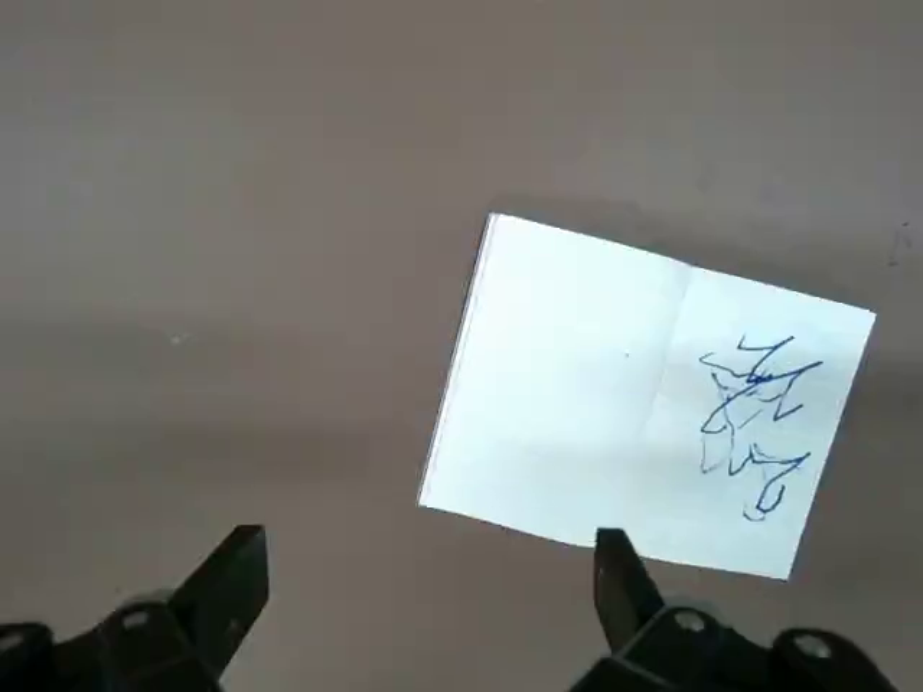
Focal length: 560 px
The real-world length of the page located at (571, 313) comes to approximately twenty-one centimetres.
From the image, the width of the page located at (571, 313) is estimated at fourteen centimetres.
